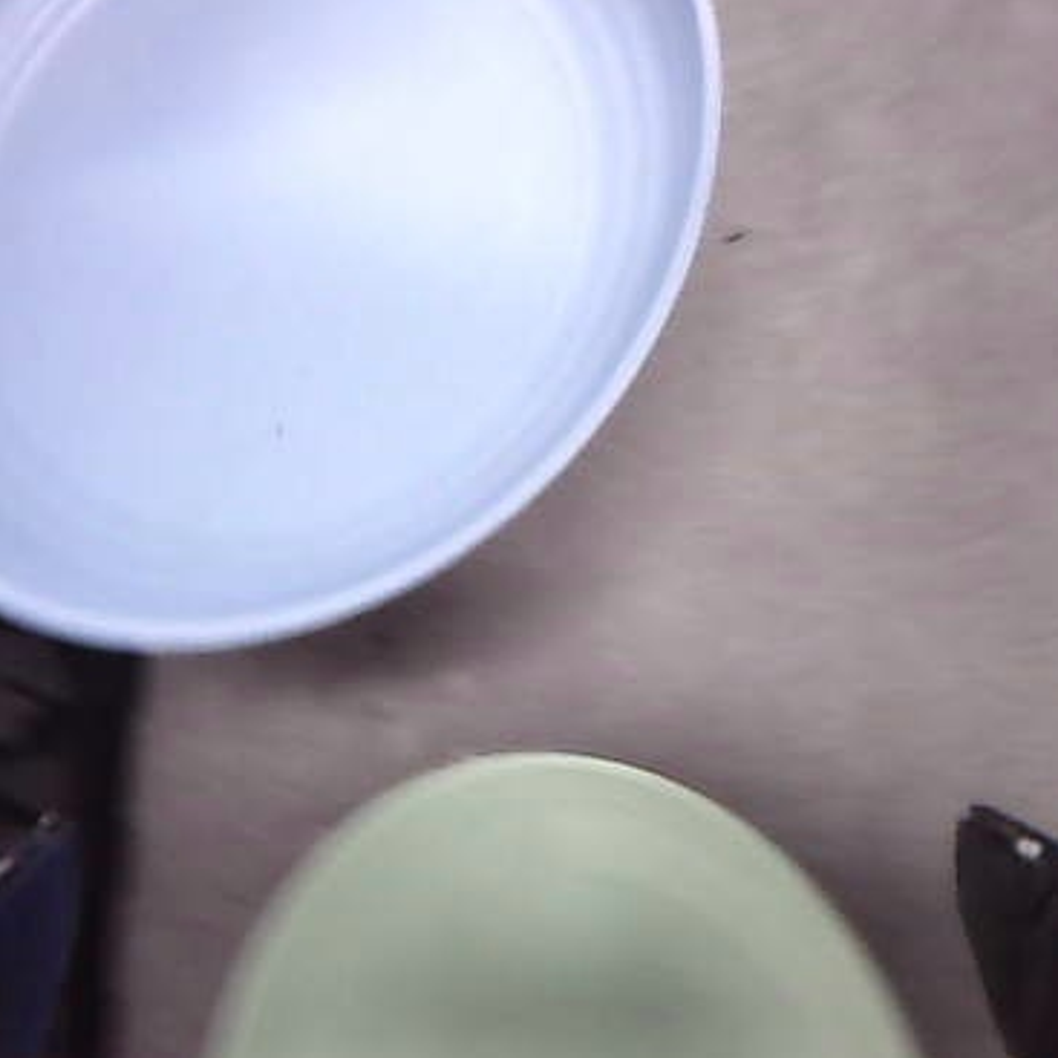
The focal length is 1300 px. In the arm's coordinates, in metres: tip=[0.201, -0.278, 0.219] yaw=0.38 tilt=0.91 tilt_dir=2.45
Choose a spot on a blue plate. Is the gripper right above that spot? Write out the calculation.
Blue plate: pixel (255, 249)
Where the gripper would land: (1010, 1022)
Gap right in the image ~ -0.115 m
Gap up in the image ~ 0.170 m
Image right, in the arm's axes = (cos(yaw), sin(yaw)) = (cos(0.38), sin(0.38)) = (0.929, 0.371)
Image up, in the arm's axes = (-sin(yaw), cos(yaw)) = (-0.371, 0.929)
Move = gap right * image right + gap up * image up = -0.115 * (0.929, 0.371) + 0.170 * (-0.371, 0.929) = (-0.170, 0.115) m
Target = tip + move = (0.201, -0.278) + (-0.170, 0.115) = (0.031, -0.163) m
Length of the move = sqrt((-0.170)**2 + 0.115**2) = 0.205 m
Lined up (within 0.02 m)? 0.205 >= 0.02, so no
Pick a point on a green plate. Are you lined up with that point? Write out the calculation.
Green plate: pixel (572, 1036)
Where the gripper would land: (1010, 1022)
Gap right in the image ~ -0.108 m
Gap up in the image ~ 0.002 m
Image right, in the arm's axes = (cos(yaw), sin(yaw)) = (cos(0.38), sin(0.38)) = (0.929, 0.371)
Image up, in the arm's axes = (-sin(yaw), cos(yaw)) = (-0.371, 0.929)
Move = gap right * image right + gap up * image up = -0.108 * (0.929, 0.371) + 0.002 * (-0.371, 0.929) = (-0.101, -0.038) m
Target = tip + move = (0.201, -0.278) + (-0.101, -0.038) = (0.100, -0.316) m
Length of the move = sqrt((-0.101)**2 + (-0.038)**2) = 0.108 m
Lined up (within 0.02 m)? 0.108 >= 0.02, so no
